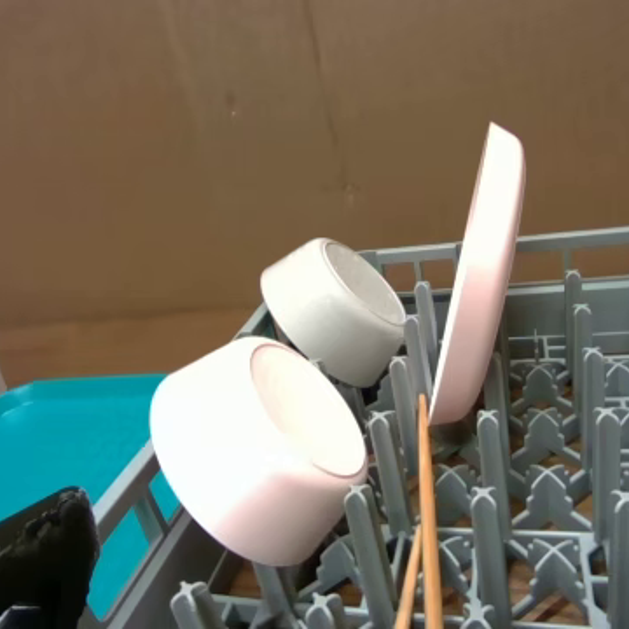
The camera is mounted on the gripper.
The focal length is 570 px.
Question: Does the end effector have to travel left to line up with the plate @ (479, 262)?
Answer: no

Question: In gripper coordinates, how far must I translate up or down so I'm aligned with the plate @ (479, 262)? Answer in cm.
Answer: down by 2.0 cm

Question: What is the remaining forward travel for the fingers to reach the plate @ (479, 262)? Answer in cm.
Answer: 18.6 cm

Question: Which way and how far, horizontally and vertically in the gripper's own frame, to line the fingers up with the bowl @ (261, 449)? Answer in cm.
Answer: left by 4.5 cm, down by 8.4 cm

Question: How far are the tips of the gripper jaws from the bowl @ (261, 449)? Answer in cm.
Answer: 15.8 cm

